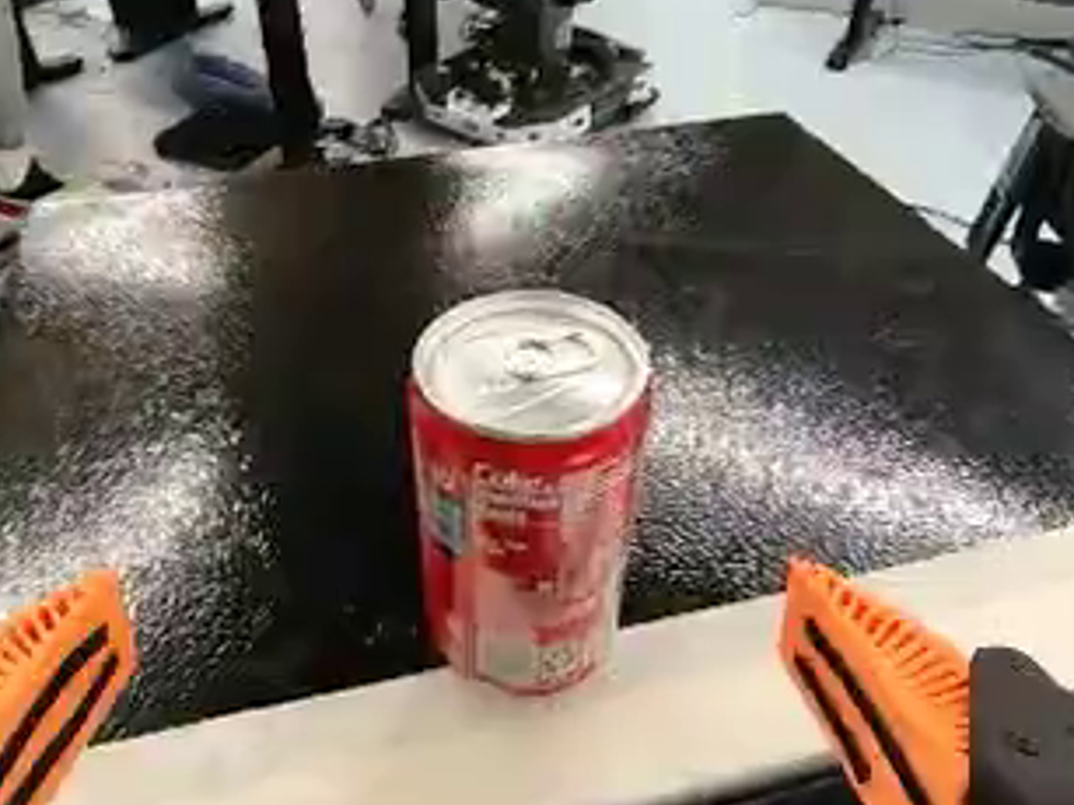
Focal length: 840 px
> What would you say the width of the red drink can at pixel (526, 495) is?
I'd estimate 2.0 in.
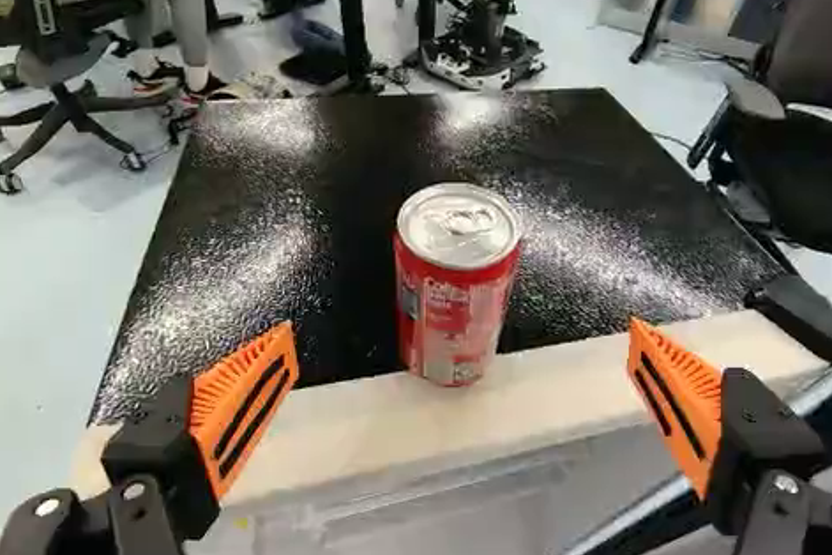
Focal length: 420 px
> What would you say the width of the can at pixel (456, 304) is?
I'd estimate 2.1 in.
